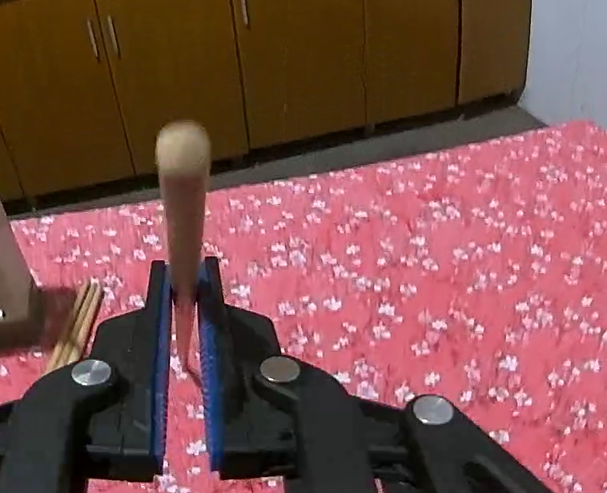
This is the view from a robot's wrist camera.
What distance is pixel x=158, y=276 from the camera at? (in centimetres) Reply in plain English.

The estimated depth of pixel x=158, y=276 from the camera is 10.8 cm.

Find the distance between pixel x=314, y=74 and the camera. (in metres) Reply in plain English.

Along the camera's viewing axis, pixel x=314, y=74 is 1.474 m out.

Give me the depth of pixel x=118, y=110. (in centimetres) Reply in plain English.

From the viewpoint of this photo, pixel x=118, y=110 is 133.2 cm away.

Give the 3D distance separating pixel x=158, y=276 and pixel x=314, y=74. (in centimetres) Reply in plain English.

Measured point to point, pixel x=158, y=276 and pixel x=314, y=74 are 146.8 cm apart.

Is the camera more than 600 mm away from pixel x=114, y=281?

no

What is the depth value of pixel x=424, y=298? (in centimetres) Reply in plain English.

The camera sees pixel x=424, y=298 at a depth of 34.1 cm.

